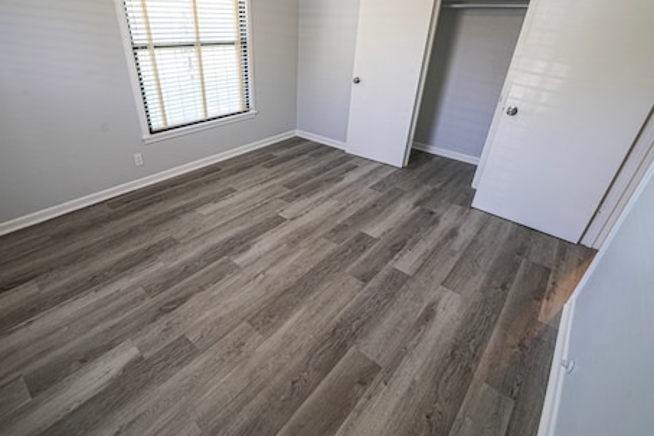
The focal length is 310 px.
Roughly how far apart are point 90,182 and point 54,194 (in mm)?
282

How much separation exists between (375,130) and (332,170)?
28.8 inches

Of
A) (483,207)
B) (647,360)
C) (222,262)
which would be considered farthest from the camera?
(483,207)

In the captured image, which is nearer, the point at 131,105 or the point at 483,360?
the point at 483,360

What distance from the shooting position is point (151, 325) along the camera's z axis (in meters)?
1.67

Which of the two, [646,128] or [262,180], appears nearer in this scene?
[646,128]

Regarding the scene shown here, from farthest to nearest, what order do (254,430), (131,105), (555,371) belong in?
1. (131,105)
2. (555,371)
3. (254,430)

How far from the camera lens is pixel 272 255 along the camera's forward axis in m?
2.26

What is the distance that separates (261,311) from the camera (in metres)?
1.83

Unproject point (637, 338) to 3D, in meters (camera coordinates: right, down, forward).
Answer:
(0.99, 0.38, 1.14)

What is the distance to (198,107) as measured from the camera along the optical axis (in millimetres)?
3119

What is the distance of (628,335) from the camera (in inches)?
47.6

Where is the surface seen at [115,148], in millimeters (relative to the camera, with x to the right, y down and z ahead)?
(-1952, -640, 2601)

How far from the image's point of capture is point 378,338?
1.77 m

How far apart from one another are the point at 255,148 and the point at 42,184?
2.26m

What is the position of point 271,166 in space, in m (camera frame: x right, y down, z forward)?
(-0.69, -0.63, 3.56)

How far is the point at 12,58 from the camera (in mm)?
1824

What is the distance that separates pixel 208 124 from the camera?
128 inches

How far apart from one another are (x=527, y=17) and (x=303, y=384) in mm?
2971

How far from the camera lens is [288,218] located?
8.80 feet

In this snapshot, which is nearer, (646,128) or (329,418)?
(329,418)

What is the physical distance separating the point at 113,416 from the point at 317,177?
2.59 metres

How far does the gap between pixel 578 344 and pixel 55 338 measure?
2628 millimetres
